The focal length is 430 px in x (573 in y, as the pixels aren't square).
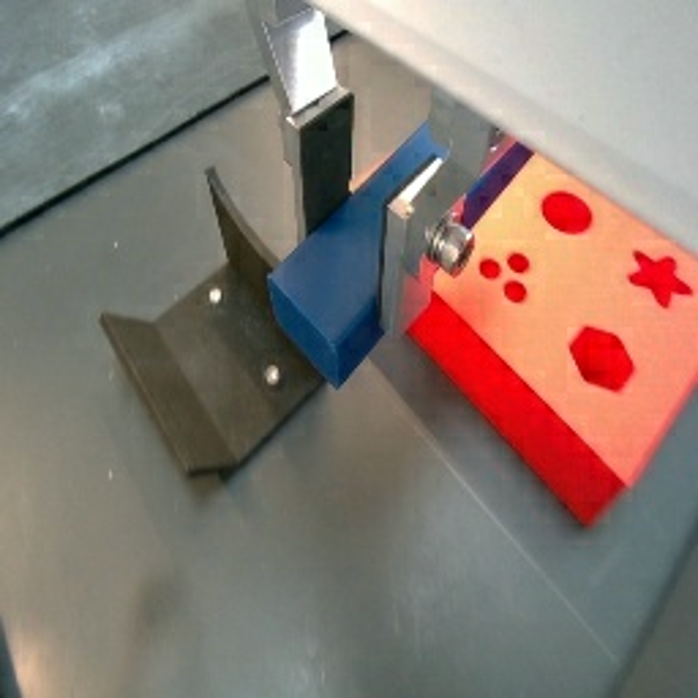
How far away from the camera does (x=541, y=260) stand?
283mm

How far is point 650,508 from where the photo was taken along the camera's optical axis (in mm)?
256

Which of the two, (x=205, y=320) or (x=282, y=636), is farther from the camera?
(x=205, y=320)

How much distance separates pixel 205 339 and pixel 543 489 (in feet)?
0.800

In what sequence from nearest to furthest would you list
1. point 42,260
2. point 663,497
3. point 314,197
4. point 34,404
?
point 314,197
point 663,497
point 34,404
point 42,260

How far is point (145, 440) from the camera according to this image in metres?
0.289

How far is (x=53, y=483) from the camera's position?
0.277m

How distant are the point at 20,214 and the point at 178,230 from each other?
14.9 cm

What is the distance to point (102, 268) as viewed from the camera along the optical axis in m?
0.363

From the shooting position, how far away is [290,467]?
0.908ft

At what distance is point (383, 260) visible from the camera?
0.128 m

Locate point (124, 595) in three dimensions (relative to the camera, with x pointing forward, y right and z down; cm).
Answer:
(24.5, -12.6, 10.8)

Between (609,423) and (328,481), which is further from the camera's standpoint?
(328,481)

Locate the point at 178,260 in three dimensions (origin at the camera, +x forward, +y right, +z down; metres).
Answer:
(0.364, -0.140, -0.057)

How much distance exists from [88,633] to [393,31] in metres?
0.273

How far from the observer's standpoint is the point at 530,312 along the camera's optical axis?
0.263 m

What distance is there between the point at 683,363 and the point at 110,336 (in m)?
0.354

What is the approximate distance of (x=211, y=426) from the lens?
0.281 m

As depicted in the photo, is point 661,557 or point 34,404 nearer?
point 661,557

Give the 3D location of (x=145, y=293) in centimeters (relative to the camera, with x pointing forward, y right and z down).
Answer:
(34.9, -16.1, -3.4)

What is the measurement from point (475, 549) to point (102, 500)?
0.768 ft

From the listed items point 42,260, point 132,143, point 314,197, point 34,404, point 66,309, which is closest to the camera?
point 314,197

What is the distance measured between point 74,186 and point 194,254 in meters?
0.147
